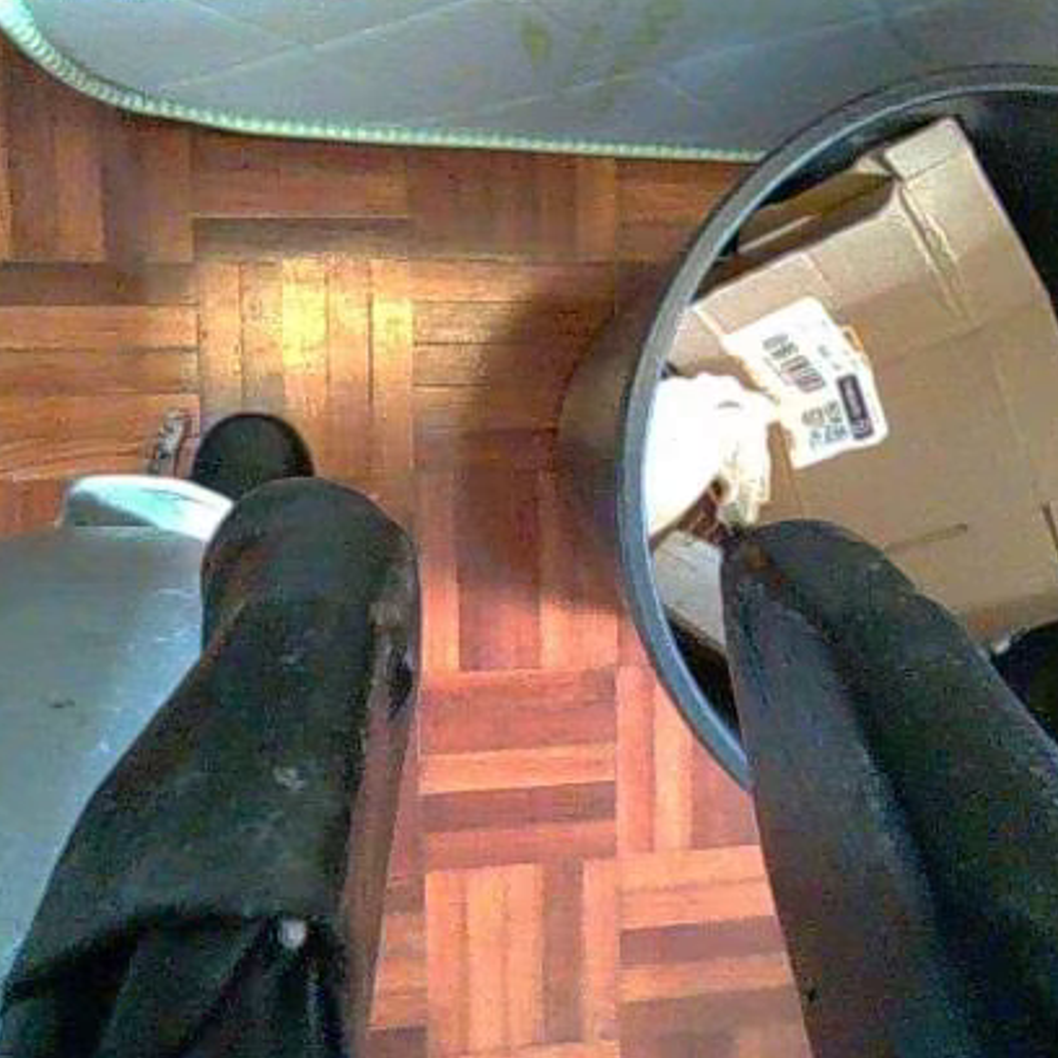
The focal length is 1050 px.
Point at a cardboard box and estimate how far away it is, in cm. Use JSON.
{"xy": [984, 493], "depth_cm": 45.6}
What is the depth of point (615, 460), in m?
0.342
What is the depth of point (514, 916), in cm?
67.4
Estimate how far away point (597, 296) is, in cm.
64.4
